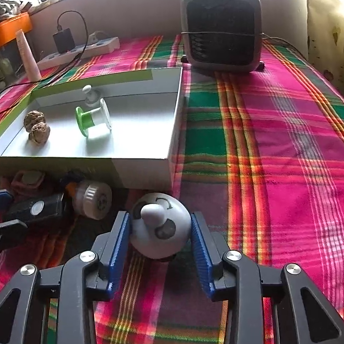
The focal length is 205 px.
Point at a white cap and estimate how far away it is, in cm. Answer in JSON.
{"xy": [93, 197], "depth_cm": 12.9}
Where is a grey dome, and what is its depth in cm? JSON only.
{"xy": [159, 229], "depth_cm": 11.0}
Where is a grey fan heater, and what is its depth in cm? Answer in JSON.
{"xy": [222, 32], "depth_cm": 22.4}
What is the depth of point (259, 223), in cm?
12.3
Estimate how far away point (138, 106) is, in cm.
23.3
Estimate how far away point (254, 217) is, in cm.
12.7
